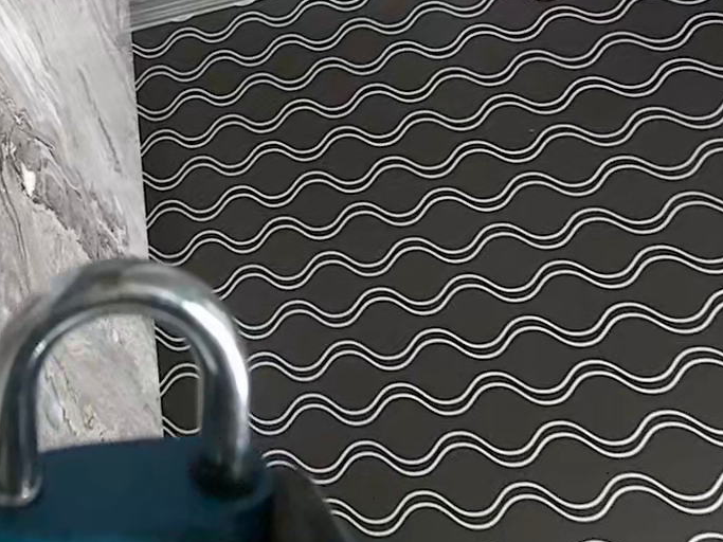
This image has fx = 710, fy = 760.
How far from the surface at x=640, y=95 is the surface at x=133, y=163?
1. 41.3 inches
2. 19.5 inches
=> 2
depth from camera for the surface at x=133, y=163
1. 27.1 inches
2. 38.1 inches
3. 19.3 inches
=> 1
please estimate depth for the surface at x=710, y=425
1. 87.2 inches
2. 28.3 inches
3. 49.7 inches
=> 2
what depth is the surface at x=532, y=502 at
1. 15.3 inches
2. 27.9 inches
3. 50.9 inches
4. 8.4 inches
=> 2
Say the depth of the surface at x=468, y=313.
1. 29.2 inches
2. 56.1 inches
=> 1
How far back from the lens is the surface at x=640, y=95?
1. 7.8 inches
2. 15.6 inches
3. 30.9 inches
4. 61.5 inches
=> 3
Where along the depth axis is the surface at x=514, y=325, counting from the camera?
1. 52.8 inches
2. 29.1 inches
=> 2
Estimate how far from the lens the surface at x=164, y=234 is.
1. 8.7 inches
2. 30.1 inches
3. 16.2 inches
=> 2
